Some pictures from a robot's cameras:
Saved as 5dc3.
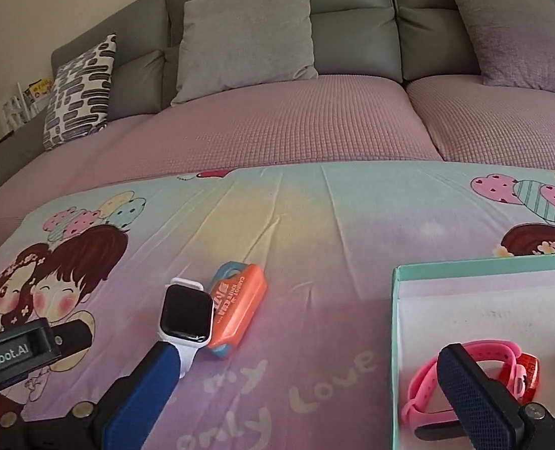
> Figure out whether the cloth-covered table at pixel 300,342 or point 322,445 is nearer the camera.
Point 322,445.
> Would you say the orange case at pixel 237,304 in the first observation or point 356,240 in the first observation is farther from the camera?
Point 356,240 in the first observation.
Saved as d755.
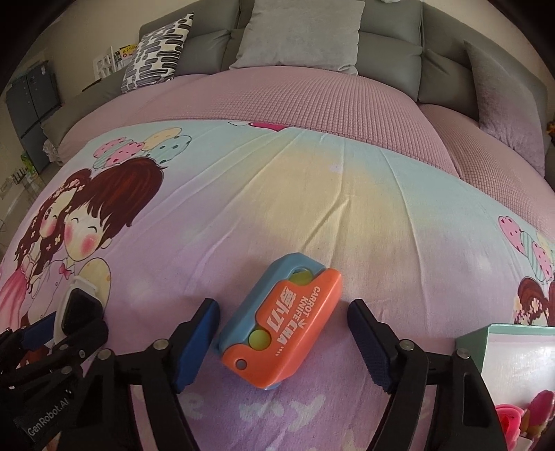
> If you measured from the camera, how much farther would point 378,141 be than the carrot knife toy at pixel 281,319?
14.9cm.
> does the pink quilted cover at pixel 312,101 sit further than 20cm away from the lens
Yes.
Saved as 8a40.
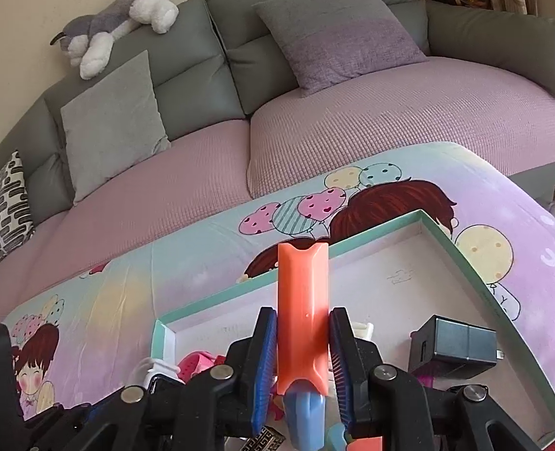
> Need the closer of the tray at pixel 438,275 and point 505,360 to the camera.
Point 505,360.
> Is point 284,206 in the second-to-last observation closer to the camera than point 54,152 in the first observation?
Yes.
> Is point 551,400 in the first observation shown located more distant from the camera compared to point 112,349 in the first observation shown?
No.
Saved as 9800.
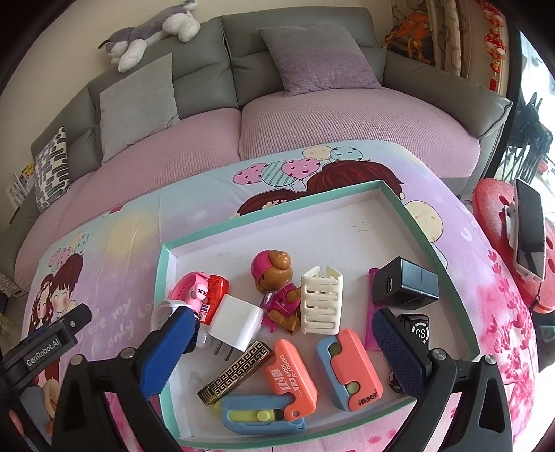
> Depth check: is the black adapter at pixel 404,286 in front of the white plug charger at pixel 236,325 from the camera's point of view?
Yes.
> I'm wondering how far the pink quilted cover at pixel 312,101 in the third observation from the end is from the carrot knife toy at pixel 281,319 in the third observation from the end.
34.6cm.
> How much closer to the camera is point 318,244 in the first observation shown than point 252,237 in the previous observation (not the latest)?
12.4cm.
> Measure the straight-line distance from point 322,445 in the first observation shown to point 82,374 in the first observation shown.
19.4cm.
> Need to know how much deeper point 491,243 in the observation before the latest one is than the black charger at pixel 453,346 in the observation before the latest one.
8.2cm.
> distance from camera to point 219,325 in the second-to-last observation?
28.6cm.
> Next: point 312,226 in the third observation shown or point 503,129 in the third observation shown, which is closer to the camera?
Point 312,226 in the third observation shown.
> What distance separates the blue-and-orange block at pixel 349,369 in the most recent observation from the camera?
14.2cm.
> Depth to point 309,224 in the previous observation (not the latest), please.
35.1cm.
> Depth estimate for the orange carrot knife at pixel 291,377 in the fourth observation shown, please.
14.6cm.
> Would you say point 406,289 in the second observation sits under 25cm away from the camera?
Yes.
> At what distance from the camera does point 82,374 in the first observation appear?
19.2cm.
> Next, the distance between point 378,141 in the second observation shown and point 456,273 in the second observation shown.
20.4cm.
